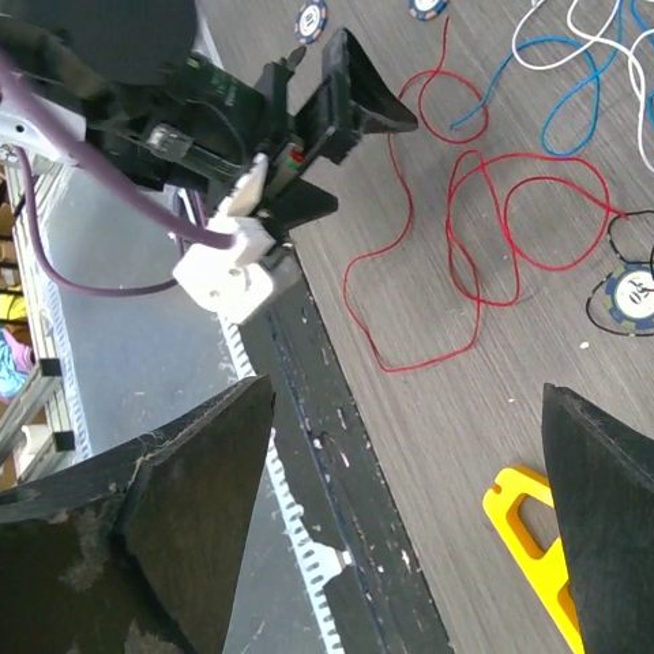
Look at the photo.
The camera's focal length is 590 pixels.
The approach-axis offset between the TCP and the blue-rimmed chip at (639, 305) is 14.2 cm.
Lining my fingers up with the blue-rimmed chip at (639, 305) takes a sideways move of 13.0 cm right.
